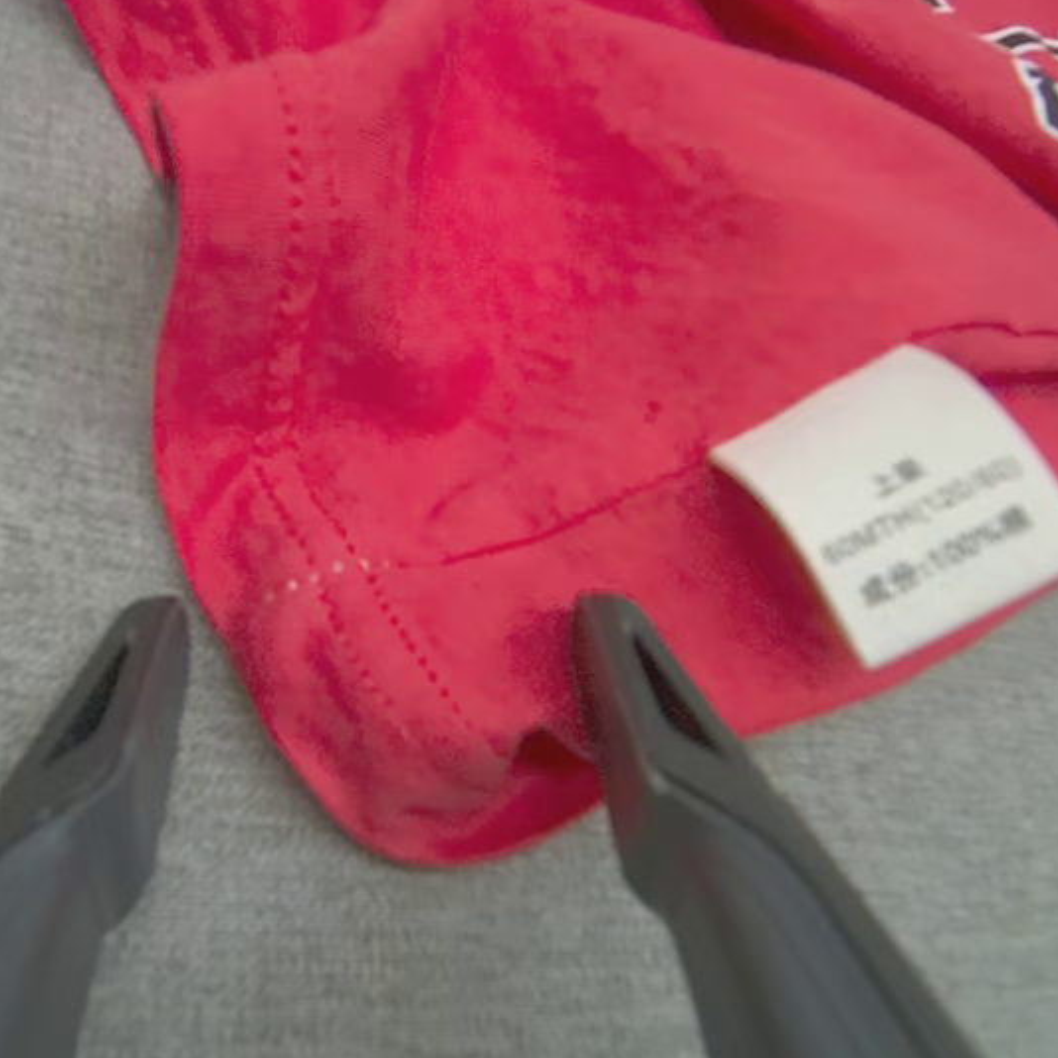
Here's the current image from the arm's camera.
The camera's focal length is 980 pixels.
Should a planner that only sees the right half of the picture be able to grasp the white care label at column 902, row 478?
yes
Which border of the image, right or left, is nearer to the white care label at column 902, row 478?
right
